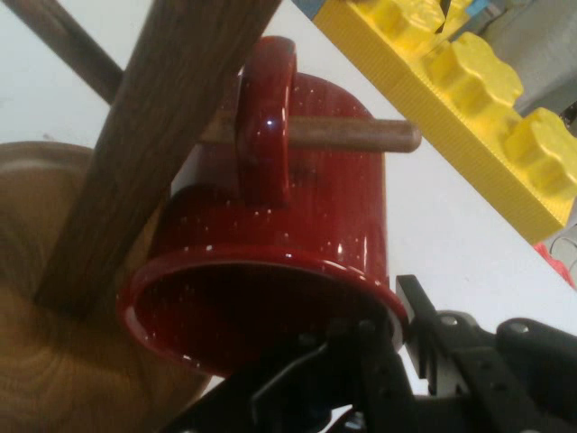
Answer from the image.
How far away from the viewer does pixel [222, 299] sit? Tell me briefly.
Answer: The camera is separated from pixel [222, 299] by 8.5 inches.
Is the gap between the camera and pixel [10, 348] smaller than 4 inches?
Answer: No.
What's the camera depth reading for pixel [493, 272]? Tell me briefly.
Answer: The picture puts pixel [493, 272] at a depth of 16.6 inches.
Any idea how far pixel [222, 299] is from pixel [493, 272]? Use a full sentence.
Answer: In the real scene, pixel [222, 299] and pixel [493, 272] are separated by 10.8 inches, point to point.
How far is pixel [500, 14] from me, looking through this camera? Tell me briefly.
Answer: The distance between the lens and pixel [500, 14] is 34.1 inches.
What's the spatial distance between pixel [10, 348] and pixel [316, 130]? Tell me briefly.
Answer: The estimated distance from pixel [316, 130] to pixel [10, 348] is 5.9 inches.
For this image, is pixel [316, 130] less than 2 inches away from the camera?
Answer: No.
